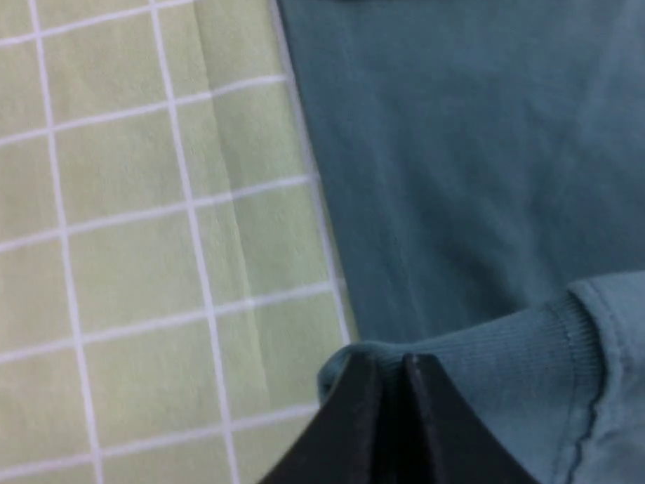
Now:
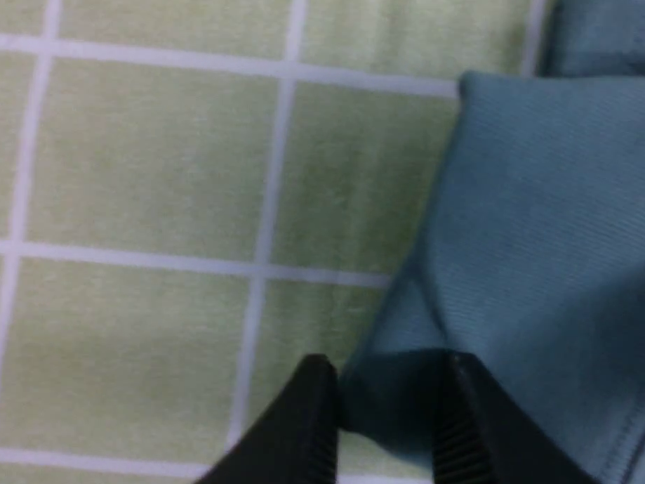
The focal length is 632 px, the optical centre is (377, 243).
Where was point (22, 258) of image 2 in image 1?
out of view
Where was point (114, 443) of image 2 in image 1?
[86, 15]
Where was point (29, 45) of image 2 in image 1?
out of view
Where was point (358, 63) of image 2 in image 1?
out of view
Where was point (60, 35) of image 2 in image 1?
out of view
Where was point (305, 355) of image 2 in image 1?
on the gripper
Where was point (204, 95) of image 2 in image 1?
out of view
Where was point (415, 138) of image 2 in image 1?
out of view
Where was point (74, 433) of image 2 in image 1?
[67, 16]
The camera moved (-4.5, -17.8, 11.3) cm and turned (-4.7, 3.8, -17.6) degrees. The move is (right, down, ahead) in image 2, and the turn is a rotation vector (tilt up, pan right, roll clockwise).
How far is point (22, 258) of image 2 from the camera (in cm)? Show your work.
Same point in image 1: out of view, so can't triangulate
Depth by eye ≈ 11.9 cm
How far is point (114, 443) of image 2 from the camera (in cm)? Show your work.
Same point in image 1: (86, 15)
Lens distortion: small
Without the rotation = (86, 15) rotated by (4.7, -3.8, 17.6) degrees = (119, -144)
Shift in y = -144 - 443 = -587 px
Pixels from centre = -144 - 243 = -387 px
Depth = (focal length × move down - pixels from centre × move ahead) / shift = (632 × (-17.8) - (-387) × 11.3) / (-587) = (-11249.6 - (-4373.1)) / (-587) = -6876.5 / (-587) = 11.7 cm
